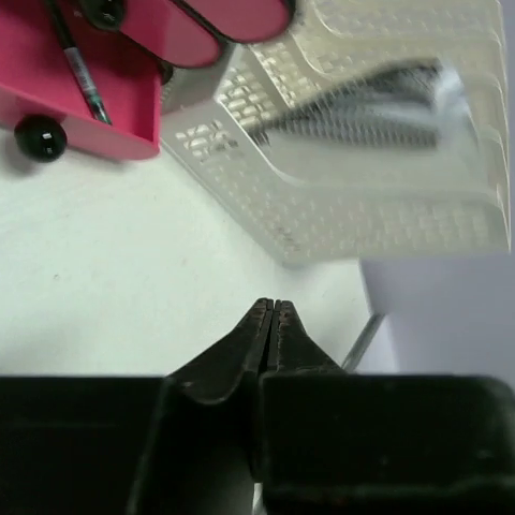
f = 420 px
Please say distance from gripper finger tip until the dark pen. (in inches) I estimate 10.7 inches.
